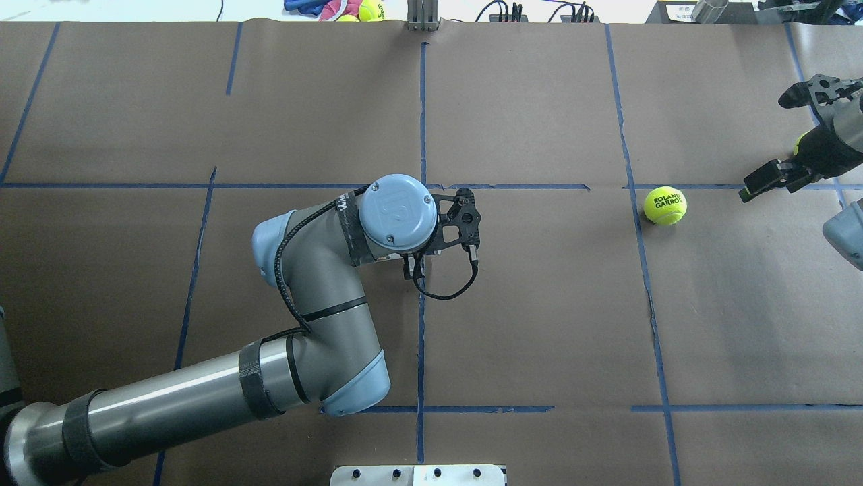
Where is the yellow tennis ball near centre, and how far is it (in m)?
(663, 205), 0.822 m
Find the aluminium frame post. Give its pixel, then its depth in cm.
(423, 15), 99.2 cm
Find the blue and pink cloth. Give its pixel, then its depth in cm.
(327, 9), 116.9 cm
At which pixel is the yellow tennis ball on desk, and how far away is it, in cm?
(368, 10), 111.6 cm
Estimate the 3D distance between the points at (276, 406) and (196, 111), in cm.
71.1
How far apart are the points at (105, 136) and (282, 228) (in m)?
0.69
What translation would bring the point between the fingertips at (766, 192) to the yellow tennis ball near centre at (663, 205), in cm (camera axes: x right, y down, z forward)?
-15.2, 1.9, 4.0
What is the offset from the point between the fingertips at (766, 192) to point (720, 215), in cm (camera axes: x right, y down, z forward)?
-1.3, 3.3, 10.4
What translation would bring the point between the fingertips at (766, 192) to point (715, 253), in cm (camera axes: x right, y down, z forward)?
-4.0, 10.3, 7.3
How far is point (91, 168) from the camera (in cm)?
90.1
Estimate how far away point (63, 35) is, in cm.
102.1
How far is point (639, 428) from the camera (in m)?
0.75
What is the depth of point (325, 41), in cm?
102.0
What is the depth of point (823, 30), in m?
1.03
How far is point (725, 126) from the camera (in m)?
0.94
